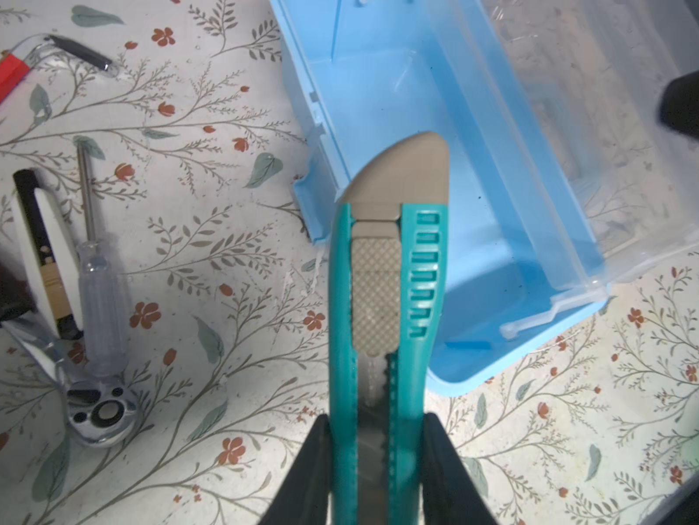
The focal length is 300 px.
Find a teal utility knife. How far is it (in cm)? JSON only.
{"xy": [390, 223], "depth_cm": 8.0}
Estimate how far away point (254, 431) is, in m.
0.188
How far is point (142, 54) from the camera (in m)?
0.221
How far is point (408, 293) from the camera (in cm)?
7.9
